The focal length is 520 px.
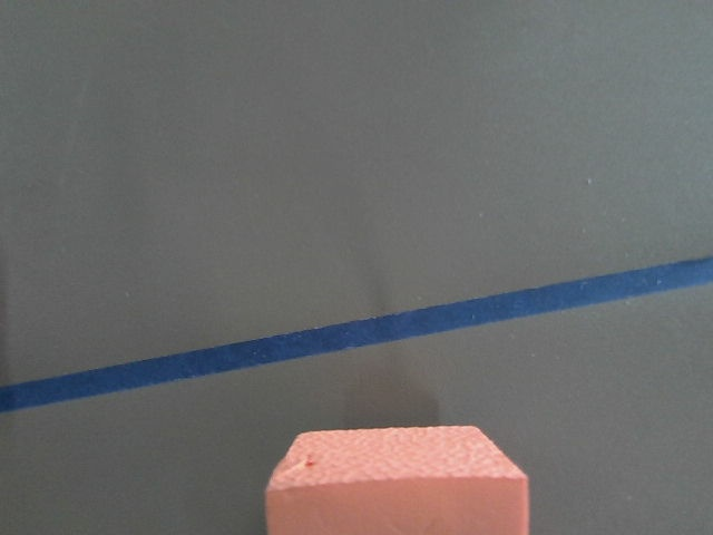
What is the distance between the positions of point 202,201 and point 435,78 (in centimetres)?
10.1

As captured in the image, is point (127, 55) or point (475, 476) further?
point (127, 55)

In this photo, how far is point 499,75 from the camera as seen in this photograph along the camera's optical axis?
201 mm

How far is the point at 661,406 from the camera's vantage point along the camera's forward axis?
184 mm

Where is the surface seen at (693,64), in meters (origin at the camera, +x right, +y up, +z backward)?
(0.130, 0.080, -0.199)

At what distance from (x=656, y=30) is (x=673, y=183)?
61mm

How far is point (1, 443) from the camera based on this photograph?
18.9 centimetres

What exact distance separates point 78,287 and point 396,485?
0.144 meters

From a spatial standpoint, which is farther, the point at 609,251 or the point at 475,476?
the point at 609,251

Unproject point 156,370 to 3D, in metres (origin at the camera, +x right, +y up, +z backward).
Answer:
(-0.074, -0.037, -0.191)

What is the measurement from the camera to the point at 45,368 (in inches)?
7.56

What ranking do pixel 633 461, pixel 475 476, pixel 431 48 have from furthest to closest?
pixel 431 48 > pixel 633 461 > pixel 475 476

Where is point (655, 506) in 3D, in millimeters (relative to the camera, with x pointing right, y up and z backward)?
(104, -83, -180)

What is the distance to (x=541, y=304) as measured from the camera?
0.190m

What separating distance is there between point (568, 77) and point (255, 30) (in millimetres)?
124

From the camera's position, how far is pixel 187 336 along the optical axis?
7.55 inches

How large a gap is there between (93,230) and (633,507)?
222 millimetres

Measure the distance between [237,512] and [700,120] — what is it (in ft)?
0.736

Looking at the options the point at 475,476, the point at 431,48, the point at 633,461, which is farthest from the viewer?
the point at 431,48

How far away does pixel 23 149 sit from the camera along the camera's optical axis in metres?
0.203

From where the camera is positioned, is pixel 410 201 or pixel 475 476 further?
pixel 410 201

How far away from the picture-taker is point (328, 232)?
0.639 feet

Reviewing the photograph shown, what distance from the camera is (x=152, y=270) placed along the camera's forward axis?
195 mm
